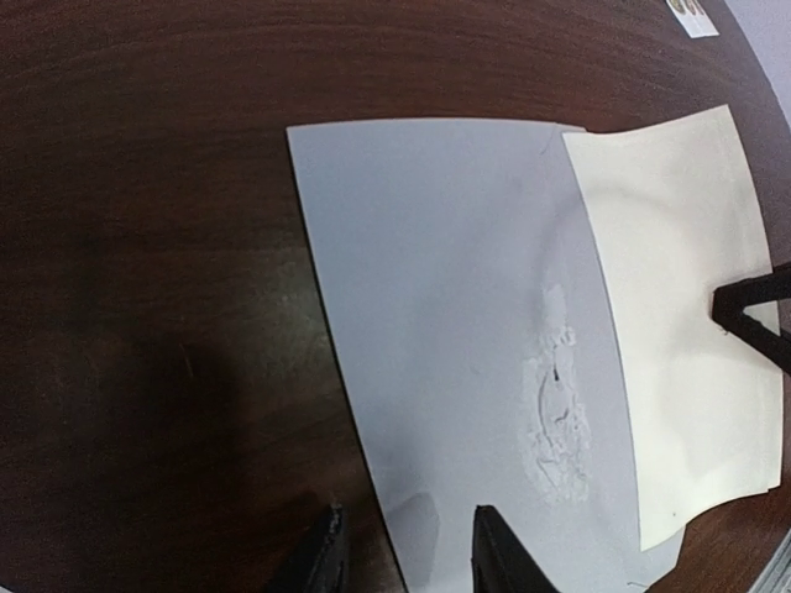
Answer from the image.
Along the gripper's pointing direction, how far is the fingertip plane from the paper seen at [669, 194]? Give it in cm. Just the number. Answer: 10
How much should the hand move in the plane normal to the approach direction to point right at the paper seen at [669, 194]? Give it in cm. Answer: 11 right, then 7 up
